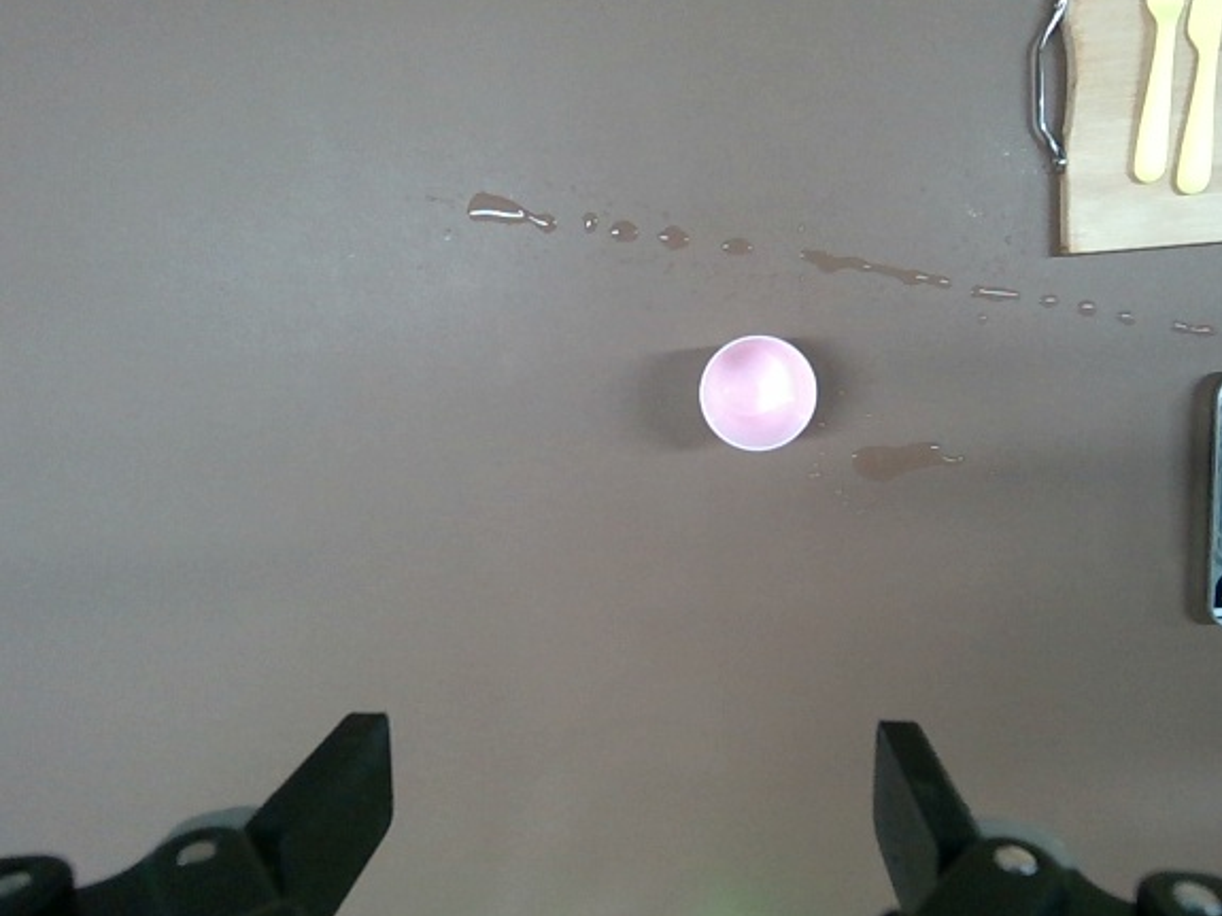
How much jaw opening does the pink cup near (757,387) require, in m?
0.083 meters

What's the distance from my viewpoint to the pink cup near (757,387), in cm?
61.3 centimeters

